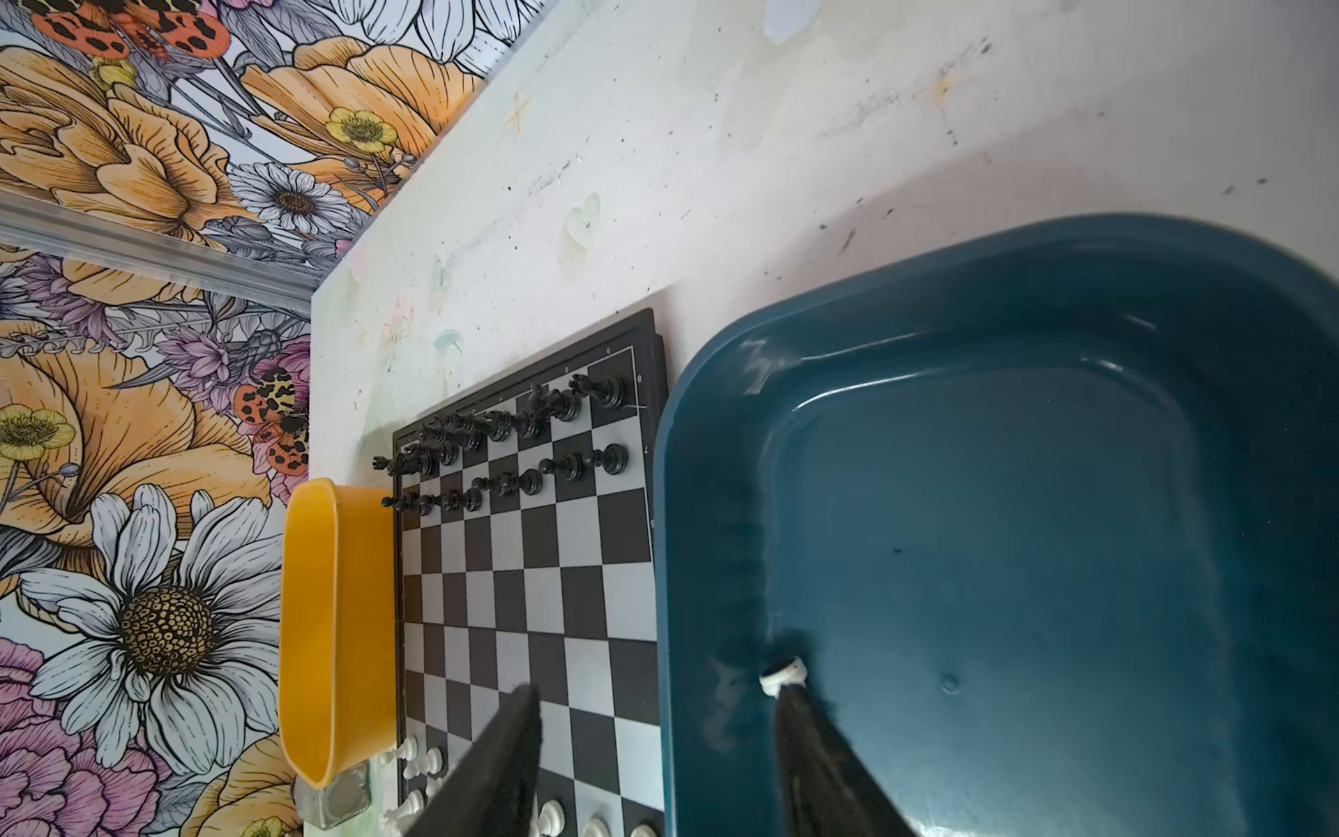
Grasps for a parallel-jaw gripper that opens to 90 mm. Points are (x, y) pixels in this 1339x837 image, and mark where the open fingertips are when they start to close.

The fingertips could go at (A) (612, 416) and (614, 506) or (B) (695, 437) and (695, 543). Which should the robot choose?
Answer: A

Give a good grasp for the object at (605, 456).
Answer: [[598, 492], [626, 428]]

